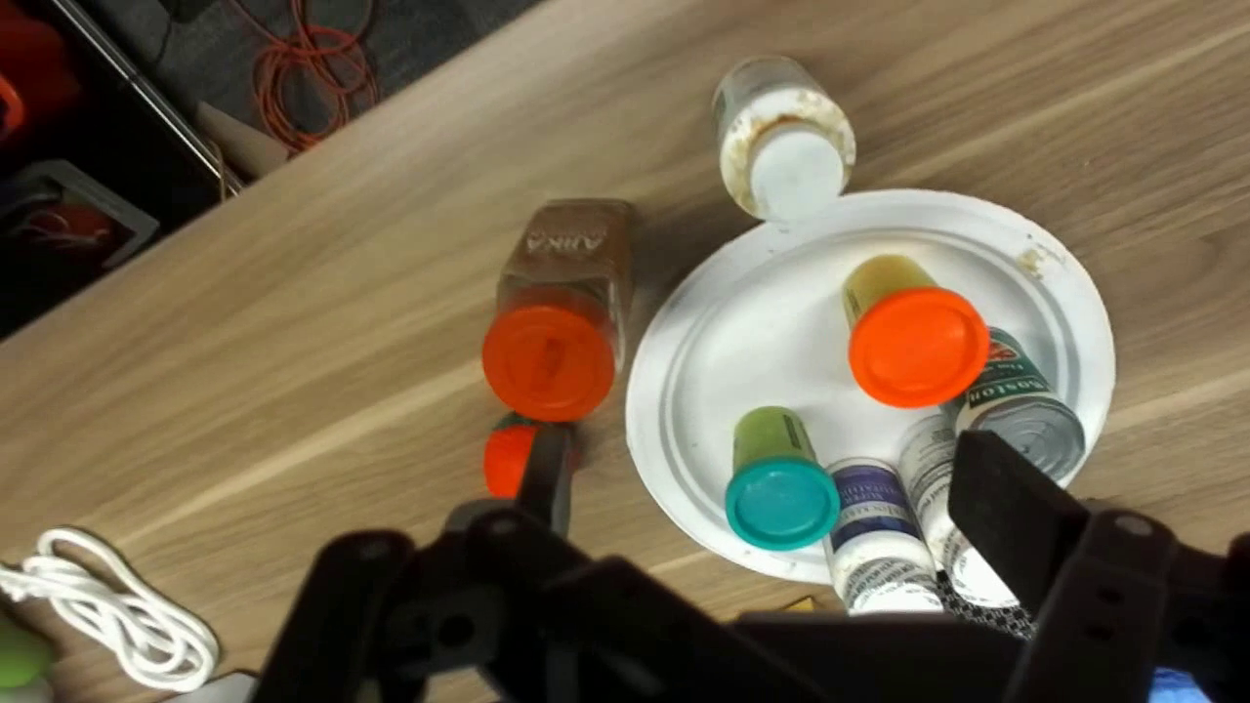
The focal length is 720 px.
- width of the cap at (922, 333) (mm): 51
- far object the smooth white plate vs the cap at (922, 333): smooth white plate
